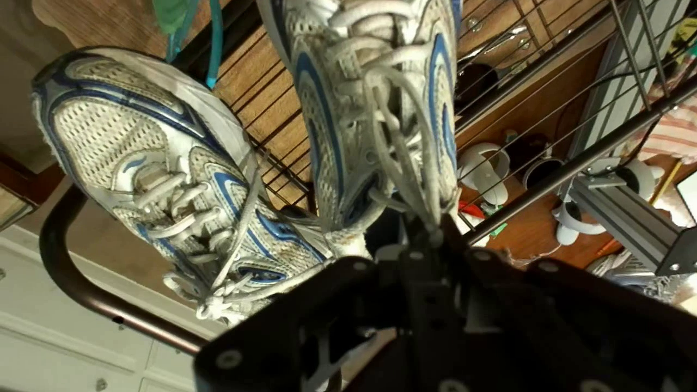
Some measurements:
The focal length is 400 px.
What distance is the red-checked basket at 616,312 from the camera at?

red-checked basket not visible

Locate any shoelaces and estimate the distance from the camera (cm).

428,198, 15.4 cm

